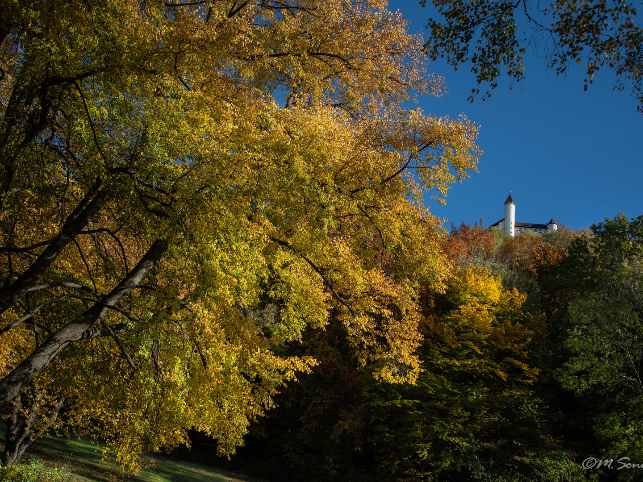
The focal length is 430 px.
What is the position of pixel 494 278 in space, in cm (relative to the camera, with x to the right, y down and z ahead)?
(1047, 229, 2602)

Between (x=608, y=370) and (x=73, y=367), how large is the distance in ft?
62.2

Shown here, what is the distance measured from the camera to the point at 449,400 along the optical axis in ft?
61.0

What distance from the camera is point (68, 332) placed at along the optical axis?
6.20m

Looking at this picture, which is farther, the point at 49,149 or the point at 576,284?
the point at 576,284

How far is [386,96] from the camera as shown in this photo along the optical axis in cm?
1059

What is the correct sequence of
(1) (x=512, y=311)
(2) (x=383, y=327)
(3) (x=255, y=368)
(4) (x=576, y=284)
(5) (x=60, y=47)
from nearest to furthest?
(5) (x=60, y=47)
(3) (x=255, y=368)
(2) (x=383, y=327)
(1) (x=512, y=311)
(4) (x=576, y=284)

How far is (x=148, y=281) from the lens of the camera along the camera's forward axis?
8701 millimetres

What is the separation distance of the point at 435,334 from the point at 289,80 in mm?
16779

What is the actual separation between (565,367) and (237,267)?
67.6ft

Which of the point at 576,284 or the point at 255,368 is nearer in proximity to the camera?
the point at 255,368

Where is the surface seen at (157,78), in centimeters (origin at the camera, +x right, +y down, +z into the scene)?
(-215, -213, 557)

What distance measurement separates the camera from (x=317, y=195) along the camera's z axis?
23.0ft

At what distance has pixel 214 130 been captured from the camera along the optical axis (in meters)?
6.17

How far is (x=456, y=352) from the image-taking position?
822 inches

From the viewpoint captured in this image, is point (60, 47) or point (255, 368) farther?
point (255, 368)

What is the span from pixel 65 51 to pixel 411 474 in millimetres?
19082

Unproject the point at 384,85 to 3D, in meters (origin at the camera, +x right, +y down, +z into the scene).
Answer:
(1.42, -3.52, 9.69)

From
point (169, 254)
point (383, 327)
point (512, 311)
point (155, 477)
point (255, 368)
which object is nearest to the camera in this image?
point (169, 254)

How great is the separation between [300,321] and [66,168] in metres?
5.40

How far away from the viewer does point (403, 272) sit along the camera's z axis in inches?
369

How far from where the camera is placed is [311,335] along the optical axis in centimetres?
2439

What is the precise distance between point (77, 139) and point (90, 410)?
8276 mm
